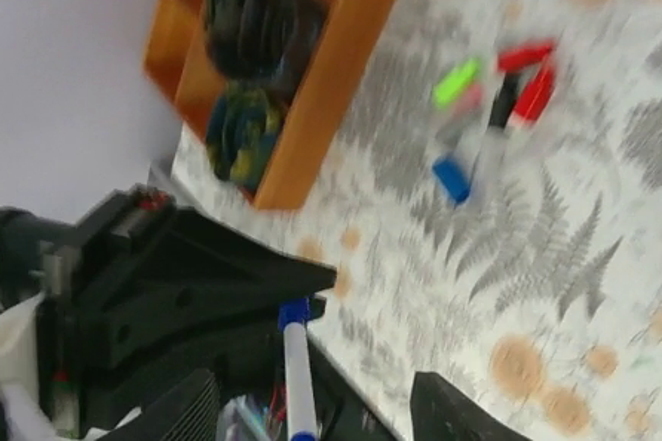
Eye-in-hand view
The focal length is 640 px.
the dark blue pen cap at (293, 312) camera distance - 28.8 cm
the dark blue pen cap at (293, 312) left-right relation to gripper - Left
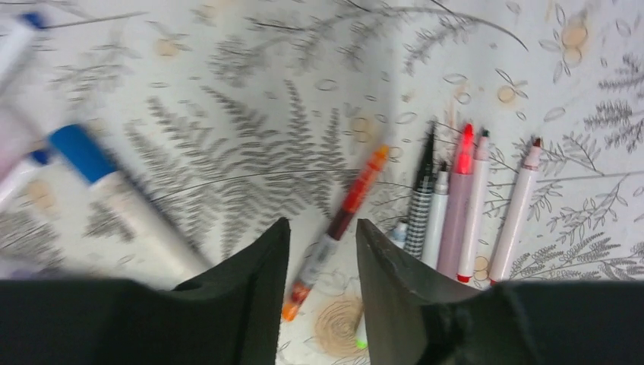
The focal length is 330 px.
the blue cap at (70, 140) camera distance - 16.4 cm
the blue cap at (70, 140) left-right relation to gripper - Left
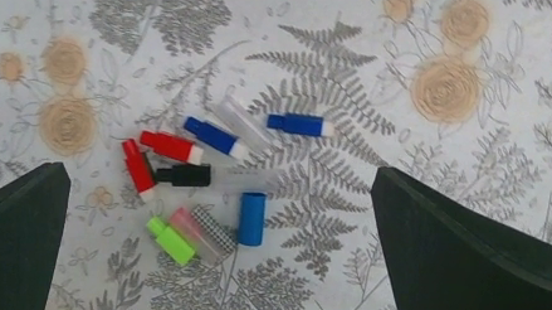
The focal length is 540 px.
the dark blue pen cap at (252, 208) camera distance - 32.7 cm
the dark blue pen cap at (252, 208) left-right relation to gripper - Right
